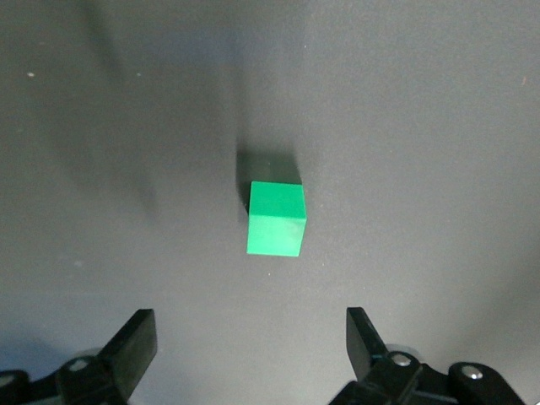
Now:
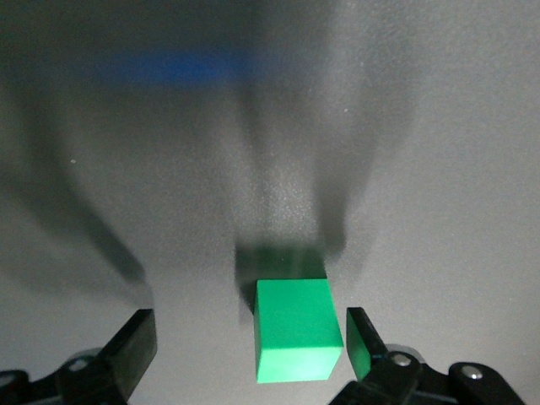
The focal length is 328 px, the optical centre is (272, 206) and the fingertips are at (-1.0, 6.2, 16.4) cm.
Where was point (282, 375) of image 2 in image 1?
[265, 243]
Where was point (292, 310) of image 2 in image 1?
[274, 198]
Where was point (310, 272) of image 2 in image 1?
[289, 177]
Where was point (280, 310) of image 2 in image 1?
[266, 198]
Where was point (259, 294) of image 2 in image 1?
[252, 188]
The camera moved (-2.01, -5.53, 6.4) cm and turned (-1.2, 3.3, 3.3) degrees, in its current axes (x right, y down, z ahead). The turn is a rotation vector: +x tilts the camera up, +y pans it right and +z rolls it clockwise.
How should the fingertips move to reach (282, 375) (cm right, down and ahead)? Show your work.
Match in image 1: (265, 243)
Lens distortion: small
Corrected for the turn = (265, 243) rotated by (1.2, -3.3, -3.3) degrees = (248, 237)
Shift in y = 237 − 375 = -138 px
Pixels from centre = 237 − 206 = 31 px
Depth = (focal length × move down − pixels from centre × move ahead) ÷ shift = (328 × (-5.53) − 31 × 6.4) ÷ (-138) = (-1813.84 − 198.4) ÷ (-138) = -2012.24 ÷ (-138) = 14.6 cm
Right of the camera = (x − centre x) × depth ÷ focal length = (282 − 272) × 14.6 ÷ 328 = 0.4 cm
Down from the camera = (y − centre y) × depth ÷ focal length = (375 − 206) × 14.6 ÷ 328 = 7.5 cm
From the fingertips = (right, down, depth) − fingertips = (0.4, 7.5, 14.6) − (-1.0, 6.2, 16.4) = (1.4, 1.3, -1.8) cm
Between the fingers? maybe
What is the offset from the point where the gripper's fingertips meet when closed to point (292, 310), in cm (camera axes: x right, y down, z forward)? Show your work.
Match in image 1: (274, 198)
Lens distortion: small
Corrected for the turn = (274, 198) rotated by (1.2, -3.3, -3.3) degrees = (254, 192)
Shift in y = 192 − 310 = -118 px
Pixels from centre = 192 − 206 = -14 px
Depth = (focal length × move down − pixels from centre × move ahead) ÷ shift = (328 × (-5.53) − (-14) × 6.4) ÷ (-118) = (-1813.84 − (-89.6)) ÷ (-118) = -1724.24 ÷ (-118) = 14.6 cm
Right of the camera = (x − centre x) × depth ÷ focal length = (292 − 272) × 14.6 ÷ 328 = 0.9 cm
Down from the camera = (y − centre y) × depth ÷ focal length = (310 − 206) × 14.6 ÷ 328 = 4.6 cm
From the fingertips = (right, down, depth) − fingertips = (0.9, 4.6, 14.6) − (-1.0, 6.2, 16.4) = (1.9, -1.6, -1.8) cm
Between the fingers? maybe
